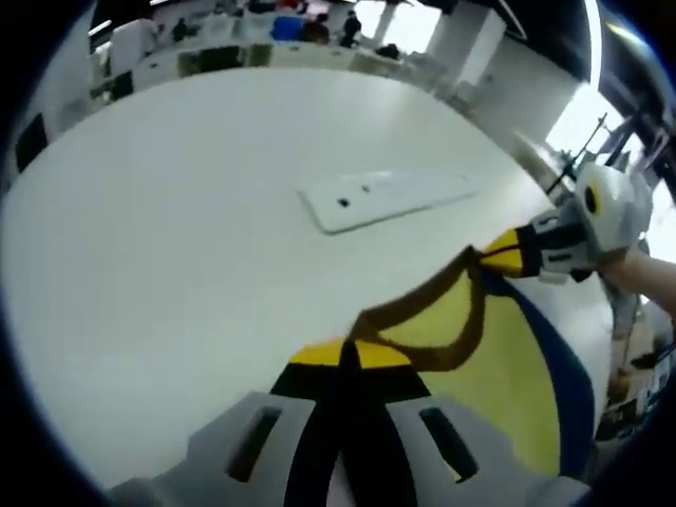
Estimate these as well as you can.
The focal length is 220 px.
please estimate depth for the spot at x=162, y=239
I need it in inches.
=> 5.2 inches.
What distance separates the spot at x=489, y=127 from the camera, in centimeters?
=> 361.4 centimeters.
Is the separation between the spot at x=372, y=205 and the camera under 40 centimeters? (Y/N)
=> Y.
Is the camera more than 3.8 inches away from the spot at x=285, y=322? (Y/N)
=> Y.
